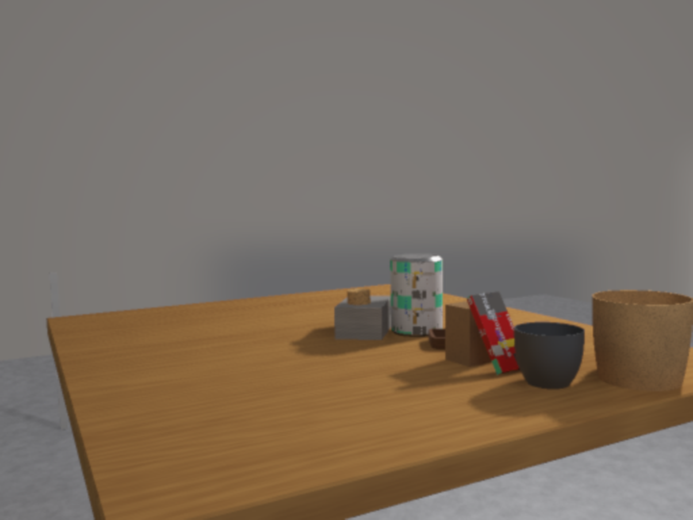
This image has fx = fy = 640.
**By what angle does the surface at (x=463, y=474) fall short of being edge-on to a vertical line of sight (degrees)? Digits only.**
0

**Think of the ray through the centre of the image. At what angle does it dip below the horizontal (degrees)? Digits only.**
6

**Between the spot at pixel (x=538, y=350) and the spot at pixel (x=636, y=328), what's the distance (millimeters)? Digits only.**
97

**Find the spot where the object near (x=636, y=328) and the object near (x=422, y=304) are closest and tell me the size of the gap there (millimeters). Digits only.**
233

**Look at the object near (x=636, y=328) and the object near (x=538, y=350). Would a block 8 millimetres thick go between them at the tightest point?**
Yes

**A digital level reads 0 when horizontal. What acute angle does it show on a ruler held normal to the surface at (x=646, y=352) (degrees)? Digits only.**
6

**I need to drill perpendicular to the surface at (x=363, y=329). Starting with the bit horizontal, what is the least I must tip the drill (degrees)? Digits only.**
0

